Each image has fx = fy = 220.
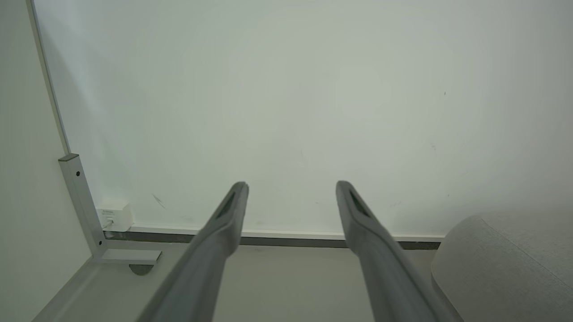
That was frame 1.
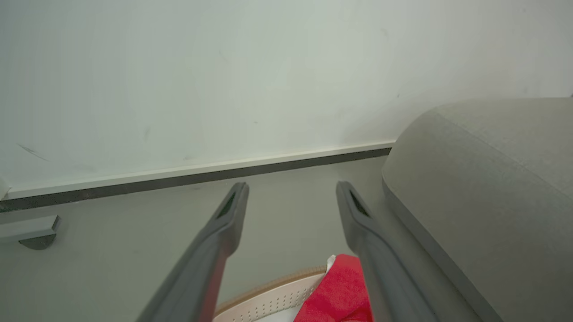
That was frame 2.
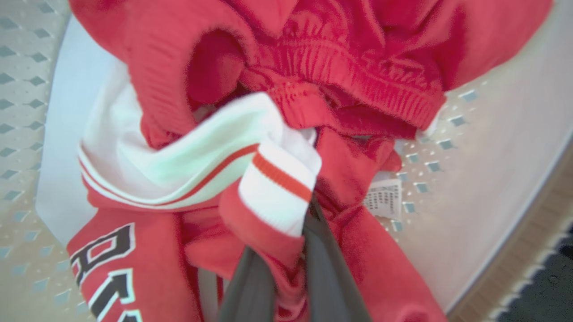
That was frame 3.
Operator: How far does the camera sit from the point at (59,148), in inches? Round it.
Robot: 5
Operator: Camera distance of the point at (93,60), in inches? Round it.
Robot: 5
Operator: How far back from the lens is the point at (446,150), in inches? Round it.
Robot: 4
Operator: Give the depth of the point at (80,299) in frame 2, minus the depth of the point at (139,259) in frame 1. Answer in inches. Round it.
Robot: -8
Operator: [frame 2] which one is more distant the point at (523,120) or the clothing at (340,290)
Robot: point at (523,120)
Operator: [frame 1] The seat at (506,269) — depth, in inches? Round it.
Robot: 17
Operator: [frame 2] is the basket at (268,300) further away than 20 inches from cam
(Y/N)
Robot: N
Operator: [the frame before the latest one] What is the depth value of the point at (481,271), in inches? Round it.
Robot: 15
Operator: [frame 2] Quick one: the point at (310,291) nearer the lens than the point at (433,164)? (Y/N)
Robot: Y
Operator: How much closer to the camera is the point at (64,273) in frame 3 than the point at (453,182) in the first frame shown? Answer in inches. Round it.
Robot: 25
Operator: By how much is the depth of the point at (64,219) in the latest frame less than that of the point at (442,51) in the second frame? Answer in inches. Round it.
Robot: 20
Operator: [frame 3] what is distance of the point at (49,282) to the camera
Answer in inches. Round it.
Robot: 5
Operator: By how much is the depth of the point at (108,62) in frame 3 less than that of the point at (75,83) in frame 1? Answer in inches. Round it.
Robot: 18
